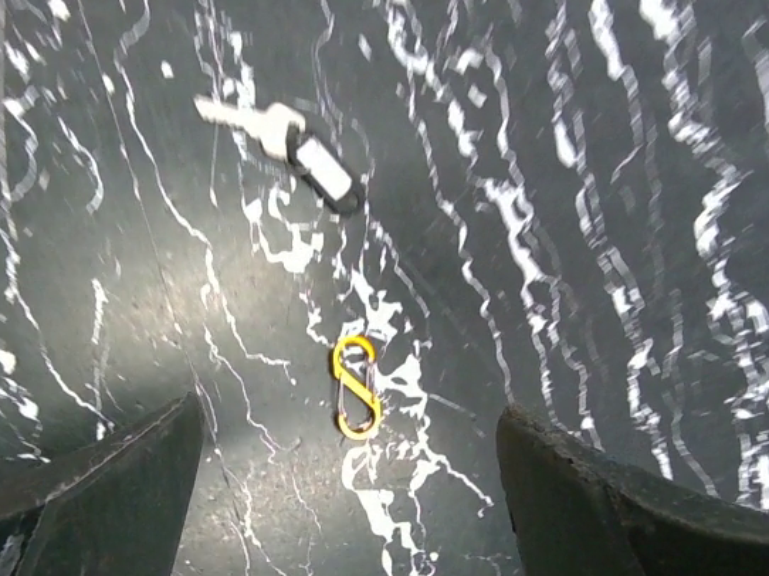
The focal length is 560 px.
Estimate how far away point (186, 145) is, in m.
0.255
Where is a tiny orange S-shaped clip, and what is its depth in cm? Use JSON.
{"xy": [345, 376], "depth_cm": 27.3}
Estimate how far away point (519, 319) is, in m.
0.316
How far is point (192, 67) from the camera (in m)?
0.257
